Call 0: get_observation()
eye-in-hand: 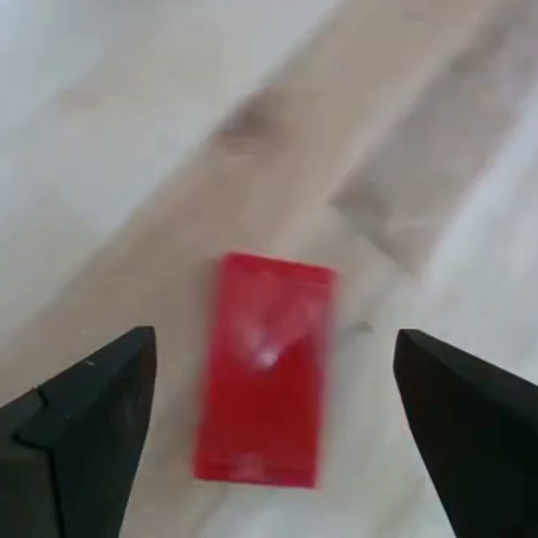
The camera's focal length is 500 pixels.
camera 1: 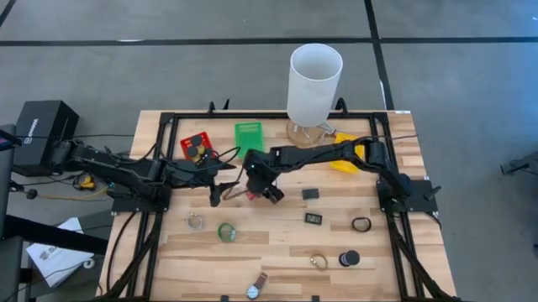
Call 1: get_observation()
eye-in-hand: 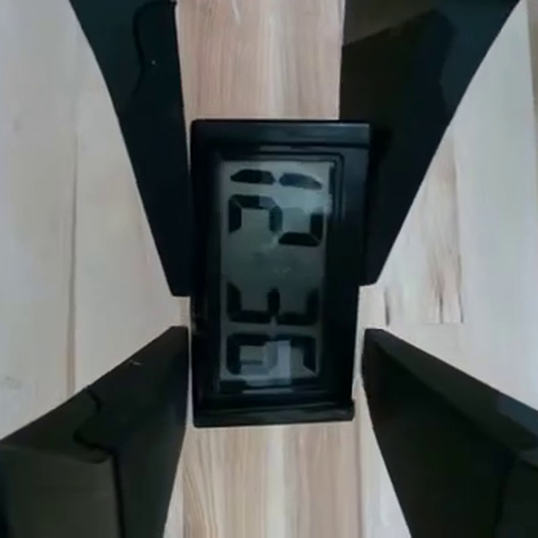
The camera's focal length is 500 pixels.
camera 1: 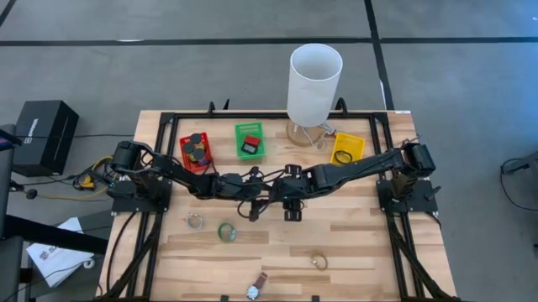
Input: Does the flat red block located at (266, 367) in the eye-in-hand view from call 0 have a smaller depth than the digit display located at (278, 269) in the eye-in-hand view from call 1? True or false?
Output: False.
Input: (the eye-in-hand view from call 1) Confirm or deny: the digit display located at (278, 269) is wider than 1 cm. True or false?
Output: True.
